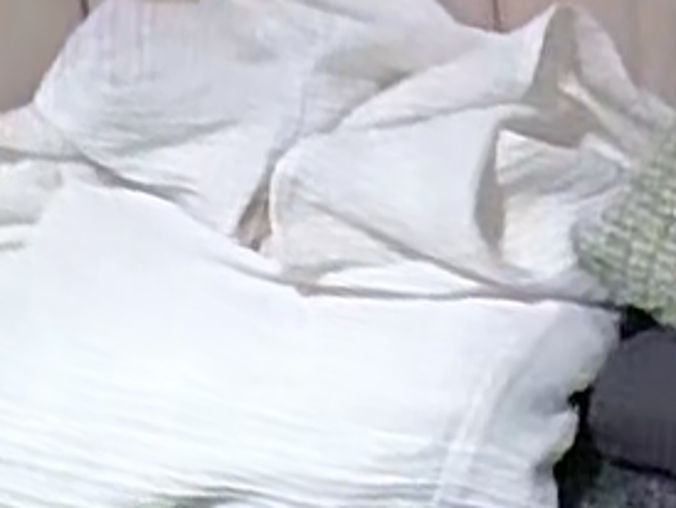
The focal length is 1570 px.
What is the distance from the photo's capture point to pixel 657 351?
605 mm

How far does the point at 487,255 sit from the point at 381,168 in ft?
0.18

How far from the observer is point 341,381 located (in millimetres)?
576

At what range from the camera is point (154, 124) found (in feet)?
2.04

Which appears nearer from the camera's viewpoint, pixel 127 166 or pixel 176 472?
pixel 176 472

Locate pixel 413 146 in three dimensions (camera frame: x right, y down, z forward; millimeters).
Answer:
(29, -42, 610)

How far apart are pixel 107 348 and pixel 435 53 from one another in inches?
6.97

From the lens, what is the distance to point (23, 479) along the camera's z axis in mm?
585

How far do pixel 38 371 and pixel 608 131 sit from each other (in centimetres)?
24.6

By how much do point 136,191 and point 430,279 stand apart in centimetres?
13.0

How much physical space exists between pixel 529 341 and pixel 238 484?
12.2cm

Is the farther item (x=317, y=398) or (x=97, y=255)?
(x=97, y=255)

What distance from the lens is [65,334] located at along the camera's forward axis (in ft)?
1.95

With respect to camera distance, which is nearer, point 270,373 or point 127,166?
point 270,373

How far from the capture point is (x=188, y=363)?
58.3 centimetres

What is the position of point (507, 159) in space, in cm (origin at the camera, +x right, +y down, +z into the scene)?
(6.5, -3.6, 60.1)

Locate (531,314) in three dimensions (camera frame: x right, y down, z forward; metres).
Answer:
(0.074, 0.023, 0.598)

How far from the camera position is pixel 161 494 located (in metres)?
0.57

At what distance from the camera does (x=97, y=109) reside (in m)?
0.63

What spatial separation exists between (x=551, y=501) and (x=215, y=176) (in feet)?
0.61

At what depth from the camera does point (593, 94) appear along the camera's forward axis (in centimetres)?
65.0
